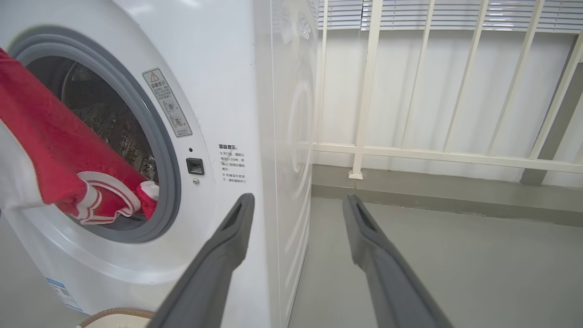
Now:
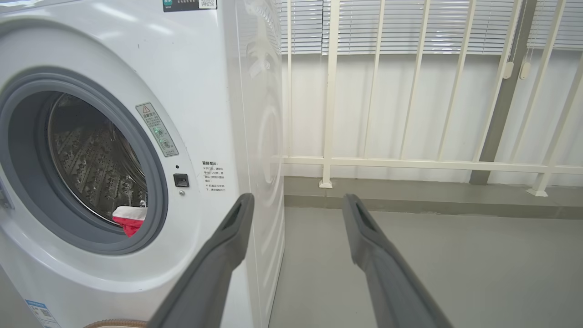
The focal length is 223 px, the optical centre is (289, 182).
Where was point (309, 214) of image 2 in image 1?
[336, 207]
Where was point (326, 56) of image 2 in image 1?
[366, 32]
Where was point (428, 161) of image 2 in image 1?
[476, 155]
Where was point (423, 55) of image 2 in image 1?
[482, 32]
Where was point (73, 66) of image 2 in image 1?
[74, 26]
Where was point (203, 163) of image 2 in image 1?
[220, 146]
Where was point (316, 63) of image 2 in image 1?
[353, 40]
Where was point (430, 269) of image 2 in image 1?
[472, 279]
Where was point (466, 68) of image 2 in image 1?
[533, 48]
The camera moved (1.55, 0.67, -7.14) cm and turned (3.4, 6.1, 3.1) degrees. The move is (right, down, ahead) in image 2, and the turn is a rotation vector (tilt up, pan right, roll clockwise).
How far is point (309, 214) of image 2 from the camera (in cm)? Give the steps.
In image 1: (336, 207)
Lens distortion: small
With the camera's turn undone = (336, 207) rotated by (-3.4, -6.1, -3.1) degrees = (314, 218)
Parallax in x = 314 - 309 = 5 px, too small to triangulate
Depth by eye ~ 117.3 cm
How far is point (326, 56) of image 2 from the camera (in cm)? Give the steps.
In image 1: (366, 32)
Lens distortion: small
With the camera's turn undone = (366, 32) rotated by (-3.4, -6.1, -3.1) degrees = (331, 51)
Parallax in x = 331 - 326 = 5 px, too small to triangulate
Depth by eye ~ 118.1 cm
